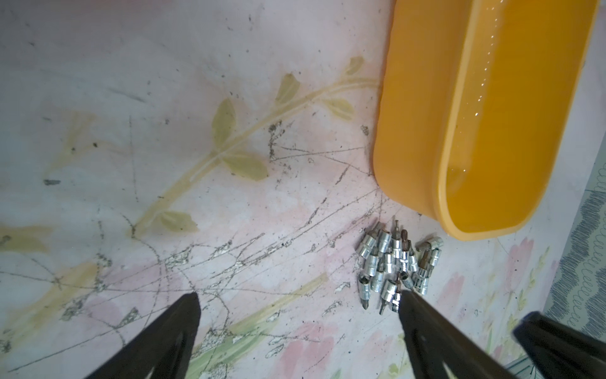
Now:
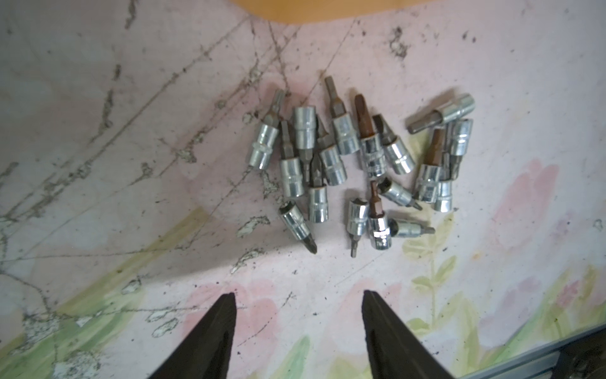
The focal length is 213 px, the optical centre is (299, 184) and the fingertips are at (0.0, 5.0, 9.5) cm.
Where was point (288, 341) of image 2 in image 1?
[330, 372]
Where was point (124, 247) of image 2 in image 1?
[283, 290]
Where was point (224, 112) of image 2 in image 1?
[354, 226]
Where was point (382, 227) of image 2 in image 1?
[398, 298]
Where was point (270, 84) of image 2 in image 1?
[375, 217]
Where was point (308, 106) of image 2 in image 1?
[388, 232]
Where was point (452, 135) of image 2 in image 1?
[431, 254]
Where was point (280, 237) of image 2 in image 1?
[351, 296]
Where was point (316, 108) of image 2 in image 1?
[390, 233]
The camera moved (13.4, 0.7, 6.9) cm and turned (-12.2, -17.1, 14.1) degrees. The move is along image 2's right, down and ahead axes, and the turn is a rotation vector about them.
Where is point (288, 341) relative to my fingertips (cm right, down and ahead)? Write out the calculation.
In image 1: (330, 372)
Lens distortion: small
With the camera's turn undone = (330, 372) rotated by (12.2, 17.1, -14.1) degrees = (429, 300)
Parallax in x = 429 - 288 = 141 px
Pixels from centre = 429 - 299 = 130 px
Depth = (focal length · move right - pixels from centre · move ahead) / parallax = (213 · 13.4 - 130 · 6.9) / 141 = (2854.2 - 897) / 141 = 1957.2 / 141 = 13.9 cm
Right of the camera ≈ -0.7 cm
Down from the camera ≈ 9.6 cm
Offset = (right, down, depth) - fingertips = (-0.7, 9.6, 13.9) - (0.0, 5.0, 9.5) = (-0.7, 4.6, 4.4) cm
Is that point where the fingertips would close? no
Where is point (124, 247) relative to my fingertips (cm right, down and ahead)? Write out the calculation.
In image 1: (283, 290)
Lens distortion: small
With the camera's turn undone = (283, 290) rotated by (12.2, 17.1, -14.1) degrees = (366, 234)
Parallax in x = 366 - 124 = 242 px
Pixels from centre = 366 - 299 = 67 px
Depth = (focal length · move right - pixels from centre · move ahead) / parallax = (213 · 13.4 - 67 · 6.9) / 242 = (2854.2 - 462.3) / 242 = 2391.9 / 242 = 9.9 cm
Right of the camera = (x - centre x) · depth / focal length = (124 - 299) · 9.9 / 213 = -8.1 cm
Down from the camera = (y - centre y) · depth / focal length = (247 - 184) · 9.9 / 213 = 2.9 cm
Offset = (right, down, depth) - fingertips = (-8.1, 2.9, 9.9) - (0.0, 5.0, 9.5) = (-8.1, -2.1, 0.4) cm
Is that point where the fingertips would close? no
